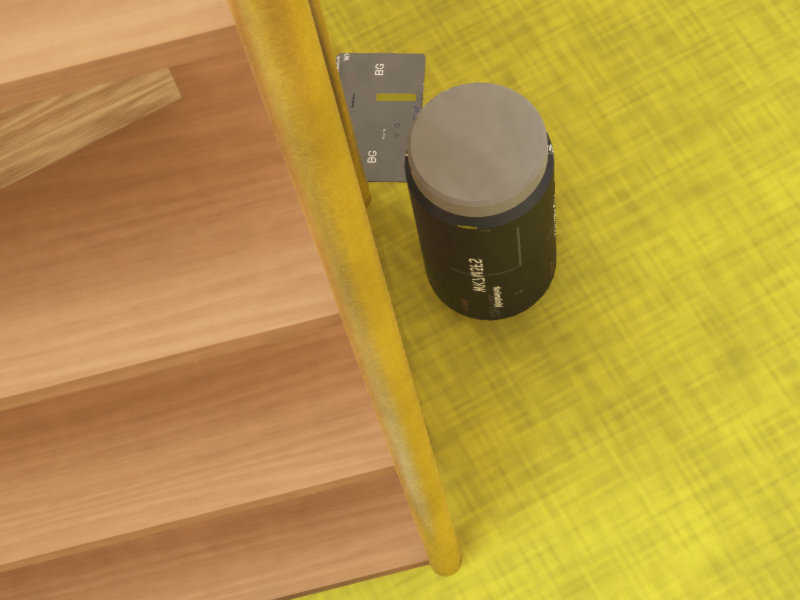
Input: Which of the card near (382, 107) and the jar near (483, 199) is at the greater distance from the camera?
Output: the card
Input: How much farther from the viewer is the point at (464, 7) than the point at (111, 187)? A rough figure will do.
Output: That's about 42 cm.
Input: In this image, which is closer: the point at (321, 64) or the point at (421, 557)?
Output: The point at (321, 64), by the look of it.
